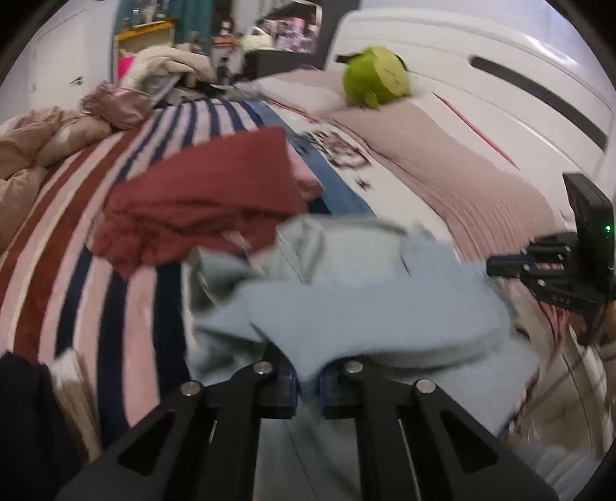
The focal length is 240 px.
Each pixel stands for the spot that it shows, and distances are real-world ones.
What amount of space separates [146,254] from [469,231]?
0.435 metres

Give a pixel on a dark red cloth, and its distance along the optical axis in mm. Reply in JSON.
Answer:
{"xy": [208, 192], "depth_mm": 238}

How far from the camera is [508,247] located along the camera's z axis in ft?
0.839

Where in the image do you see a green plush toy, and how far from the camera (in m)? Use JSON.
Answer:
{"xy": [375, 74], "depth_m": 0.523}

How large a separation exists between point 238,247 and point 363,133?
0.484 m

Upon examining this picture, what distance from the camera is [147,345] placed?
16.0 cm

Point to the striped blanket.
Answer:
(77,231)

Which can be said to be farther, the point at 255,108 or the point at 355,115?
the point at 255,108

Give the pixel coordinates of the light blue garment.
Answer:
(346, 308)

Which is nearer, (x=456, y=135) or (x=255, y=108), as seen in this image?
(x=456, y=135)

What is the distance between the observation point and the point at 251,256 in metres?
0.247

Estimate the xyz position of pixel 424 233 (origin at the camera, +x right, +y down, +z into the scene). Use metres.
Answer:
(0.162, -0.037, 0.299)

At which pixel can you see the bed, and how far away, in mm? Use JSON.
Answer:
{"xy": [481, 181], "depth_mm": 314}

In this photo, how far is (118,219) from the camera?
219 mm

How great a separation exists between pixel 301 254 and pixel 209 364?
0.458 feet

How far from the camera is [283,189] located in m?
0.270

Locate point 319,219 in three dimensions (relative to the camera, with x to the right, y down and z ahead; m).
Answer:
(0.014, -0.050, 0.286)

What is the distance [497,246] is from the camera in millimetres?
264

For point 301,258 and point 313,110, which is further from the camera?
point 313,110

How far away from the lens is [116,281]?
0.194 metres

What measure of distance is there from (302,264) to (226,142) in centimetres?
20.4

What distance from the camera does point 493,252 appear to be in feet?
0.875
